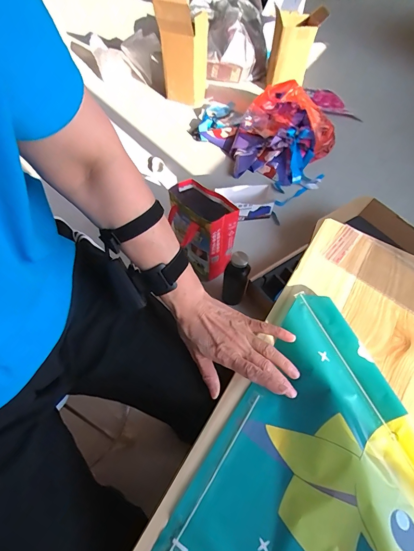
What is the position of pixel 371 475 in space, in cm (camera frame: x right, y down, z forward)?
(17.9, 21.7, 36.6)

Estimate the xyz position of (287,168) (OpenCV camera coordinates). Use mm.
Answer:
(332, -445, 1396)

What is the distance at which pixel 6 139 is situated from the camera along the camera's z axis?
0.728 ft

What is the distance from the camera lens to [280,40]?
1614mm

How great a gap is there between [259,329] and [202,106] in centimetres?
158.3

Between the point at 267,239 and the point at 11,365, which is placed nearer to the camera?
the point at 11,365

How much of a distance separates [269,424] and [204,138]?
138.4 cm

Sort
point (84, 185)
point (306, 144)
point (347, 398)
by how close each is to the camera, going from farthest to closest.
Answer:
1. point (306, 144)
2. point (347, 398)
3. point (84, 185)

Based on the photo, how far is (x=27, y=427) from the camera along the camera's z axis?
39.5 centimetres

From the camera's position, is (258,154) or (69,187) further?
(258,154)

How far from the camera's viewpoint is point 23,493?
39.2 centimetres

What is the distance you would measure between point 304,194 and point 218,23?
109.6cm

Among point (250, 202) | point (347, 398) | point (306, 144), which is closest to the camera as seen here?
point (347, 398)

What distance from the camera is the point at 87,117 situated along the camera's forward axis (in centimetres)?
28.9

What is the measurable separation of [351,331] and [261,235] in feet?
2.831

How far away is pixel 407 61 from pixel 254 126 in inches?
40.09

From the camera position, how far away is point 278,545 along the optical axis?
344 mm

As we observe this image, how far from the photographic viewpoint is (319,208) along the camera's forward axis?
122.5 centimetres

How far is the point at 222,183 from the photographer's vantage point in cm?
140.5

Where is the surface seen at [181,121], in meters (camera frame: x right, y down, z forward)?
(-0.123, -0.748, 1.635)

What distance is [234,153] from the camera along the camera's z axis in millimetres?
1457

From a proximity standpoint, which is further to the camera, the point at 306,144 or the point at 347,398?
the point at 306,144

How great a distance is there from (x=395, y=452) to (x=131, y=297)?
1.178 ft
